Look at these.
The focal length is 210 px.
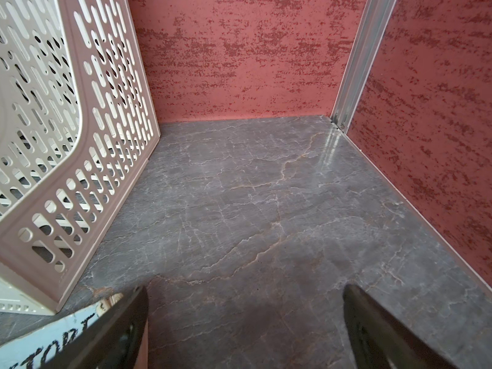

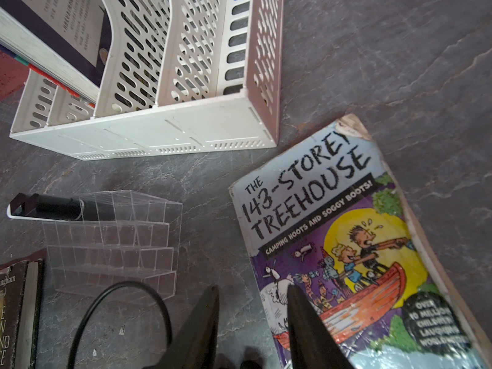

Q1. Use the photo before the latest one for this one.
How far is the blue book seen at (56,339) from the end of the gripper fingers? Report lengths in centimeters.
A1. 13.3 cm

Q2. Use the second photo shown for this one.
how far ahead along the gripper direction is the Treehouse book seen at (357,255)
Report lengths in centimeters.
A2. 4.7 cm

